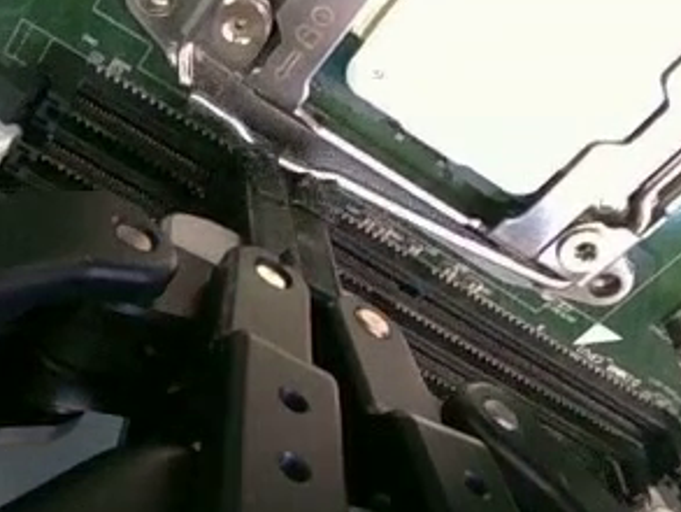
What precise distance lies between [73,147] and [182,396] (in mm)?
63

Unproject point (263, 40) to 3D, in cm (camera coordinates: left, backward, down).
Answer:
(1.2, -13.7, -3.2)

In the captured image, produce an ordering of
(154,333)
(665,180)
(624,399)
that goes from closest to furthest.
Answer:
1. (154,333)
2. (665,180)
3. (624,399)

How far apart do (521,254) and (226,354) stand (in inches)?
3.20

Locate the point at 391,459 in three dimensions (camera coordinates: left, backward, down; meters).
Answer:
(-0.005, -0.100, 0.022)

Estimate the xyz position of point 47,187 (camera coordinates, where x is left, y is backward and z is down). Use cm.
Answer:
(5.0, -15.2, -1.2)

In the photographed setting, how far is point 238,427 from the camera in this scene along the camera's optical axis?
0.083 meters

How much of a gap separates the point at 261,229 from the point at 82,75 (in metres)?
0.040

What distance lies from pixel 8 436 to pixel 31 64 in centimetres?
5.8

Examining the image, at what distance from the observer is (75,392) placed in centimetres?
10.5

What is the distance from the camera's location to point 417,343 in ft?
0.574

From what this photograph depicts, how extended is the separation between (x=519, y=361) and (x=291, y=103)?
7.2 centimetres

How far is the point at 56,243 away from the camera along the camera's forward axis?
98mm

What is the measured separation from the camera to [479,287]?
0.173m

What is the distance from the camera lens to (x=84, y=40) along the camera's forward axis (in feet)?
0.465

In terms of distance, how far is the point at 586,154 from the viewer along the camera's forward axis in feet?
0.492

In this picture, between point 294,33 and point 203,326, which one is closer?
point 203,326

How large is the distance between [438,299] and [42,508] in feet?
0.353

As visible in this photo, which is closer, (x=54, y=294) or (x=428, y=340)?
(x=54, y=294)

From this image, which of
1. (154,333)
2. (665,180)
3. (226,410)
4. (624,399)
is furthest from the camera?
(624,399)

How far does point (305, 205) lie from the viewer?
15.0 cm

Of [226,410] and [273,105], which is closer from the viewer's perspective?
[226,410]

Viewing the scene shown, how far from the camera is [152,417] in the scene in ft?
0.353
